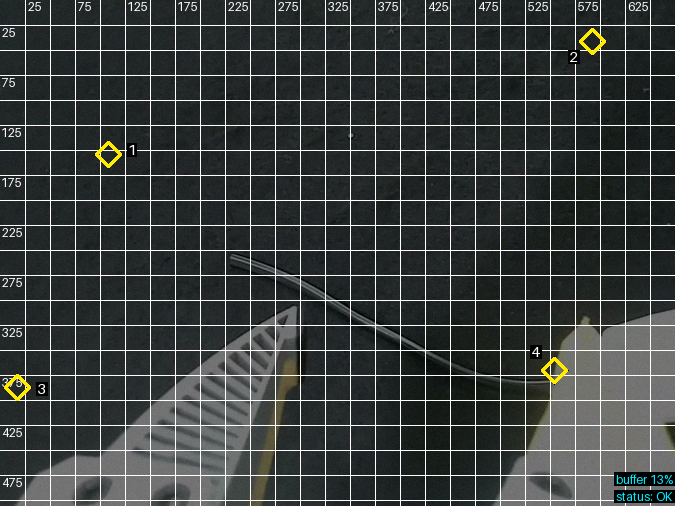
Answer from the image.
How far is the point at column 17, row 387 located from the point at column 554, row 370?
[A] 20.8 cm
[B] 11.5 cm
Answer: A
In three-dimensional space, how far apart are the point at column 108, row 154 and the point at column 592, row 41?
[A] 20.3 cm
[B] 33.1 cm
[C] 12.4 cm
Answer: A
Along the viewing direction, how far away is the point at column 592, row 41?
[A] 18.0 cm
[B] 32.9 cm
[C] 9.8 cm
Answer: A
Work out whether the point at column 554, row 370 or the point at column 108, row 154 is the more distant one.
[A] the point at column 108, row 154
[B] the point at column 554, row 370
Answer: A
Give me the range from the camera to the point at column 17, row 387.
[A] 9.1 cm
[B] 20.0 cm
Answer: B
